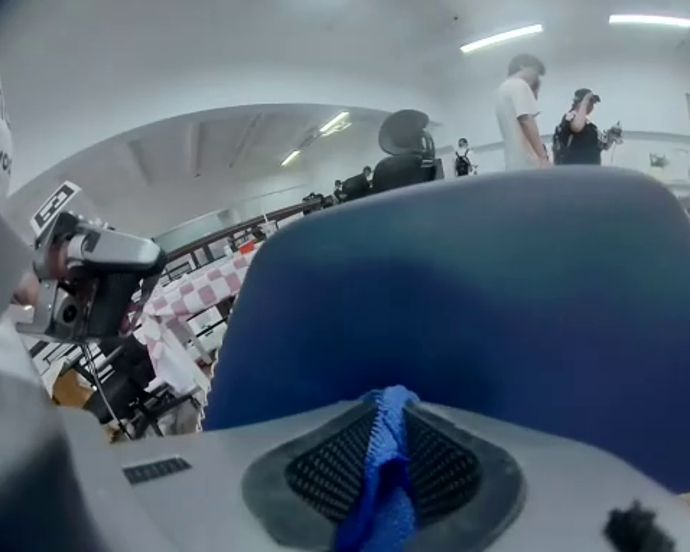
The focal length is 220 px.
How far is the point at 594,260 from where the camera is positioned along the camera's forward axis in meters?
0.06

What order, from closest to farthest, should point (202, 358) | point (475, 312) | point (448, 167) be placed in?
1. point (475, 312)
2. point (202, 358)
3. point (448, 167)

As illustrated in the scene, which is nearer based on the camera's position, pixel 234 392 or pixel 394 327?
pixel 394 327

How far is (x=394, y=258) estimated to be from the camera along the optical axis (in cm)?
10.0

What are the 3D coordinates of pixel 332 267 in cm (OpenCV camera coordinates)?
(-0.6, -0.4, 11.3)

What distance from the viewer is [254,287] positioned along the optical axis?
13.3 centimetres

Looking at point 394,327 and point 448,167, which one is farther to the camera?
point 448,167

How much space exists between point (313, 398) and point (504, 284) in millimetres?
117

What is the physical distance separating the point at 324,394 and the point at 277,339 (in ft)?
0.14

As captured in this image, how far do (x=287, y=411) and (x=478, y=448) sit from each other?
0.355 feet

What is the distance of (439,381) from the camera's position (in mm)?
89

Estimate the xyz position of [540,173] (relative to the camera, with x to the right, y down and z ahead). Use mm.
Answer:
(87, -51, 70)

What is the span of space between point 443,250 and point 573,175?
76 mm

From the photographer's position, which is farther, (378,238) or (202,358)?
(202,358)

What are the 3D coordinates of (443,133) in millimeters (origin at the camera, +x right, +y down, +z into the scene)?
(2060, -3290, 4094)

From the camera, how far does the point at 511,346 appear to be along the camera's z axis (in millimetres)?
75

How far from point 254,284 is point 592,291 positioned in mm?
181

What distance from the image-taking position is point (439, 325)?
9.1cm

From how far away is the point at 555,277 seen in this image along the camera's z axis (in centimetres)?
6.8

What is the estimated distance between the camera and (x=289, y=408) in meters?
0.12

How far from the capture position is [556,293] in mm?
67

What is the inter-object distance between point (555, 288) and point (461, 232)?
5.1 cm

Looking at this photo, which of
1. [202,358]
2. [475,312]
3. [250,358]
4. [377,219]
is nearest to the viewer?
[475,312]
